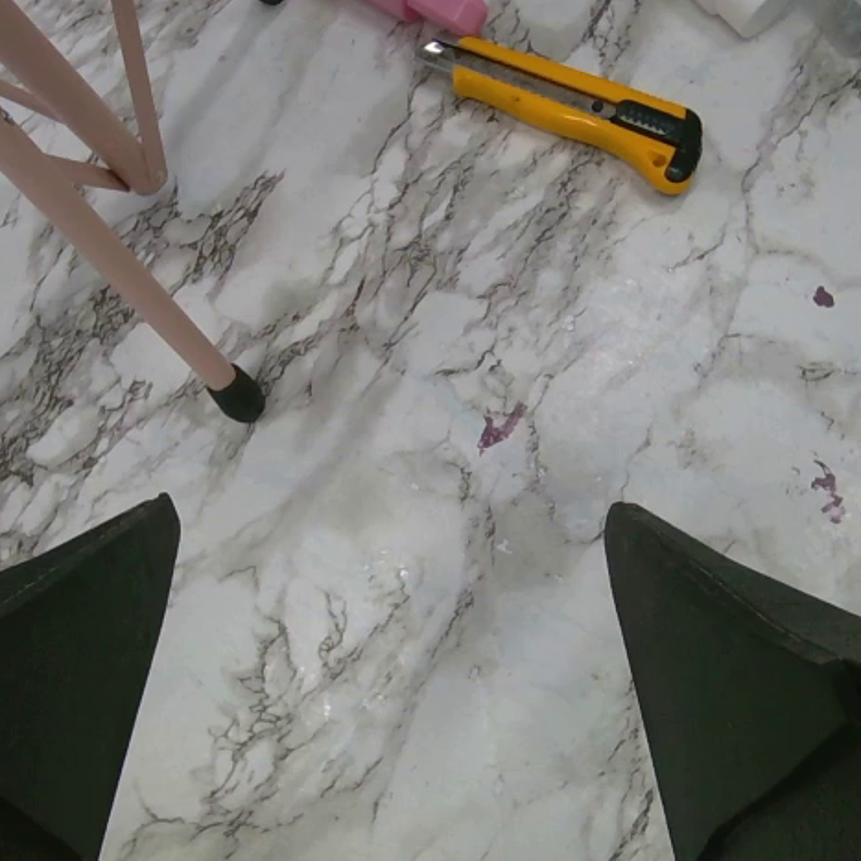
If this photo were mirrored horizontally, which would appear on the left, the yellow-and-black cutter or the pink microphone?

The yellow-and-black cutter.

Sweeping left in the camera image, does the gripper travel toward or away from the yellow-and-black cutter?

Away from.

